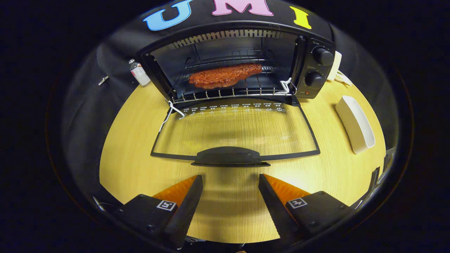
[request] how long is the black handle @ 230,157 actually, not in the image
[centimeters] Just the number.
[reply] 10.9
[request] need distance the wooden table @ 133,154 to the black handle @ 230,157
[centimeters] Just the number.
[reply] 28.2
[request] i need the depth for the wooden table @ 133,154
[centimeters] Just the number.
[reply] 23.9
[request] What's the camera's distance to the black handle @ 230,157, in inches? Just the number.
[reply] 7.1
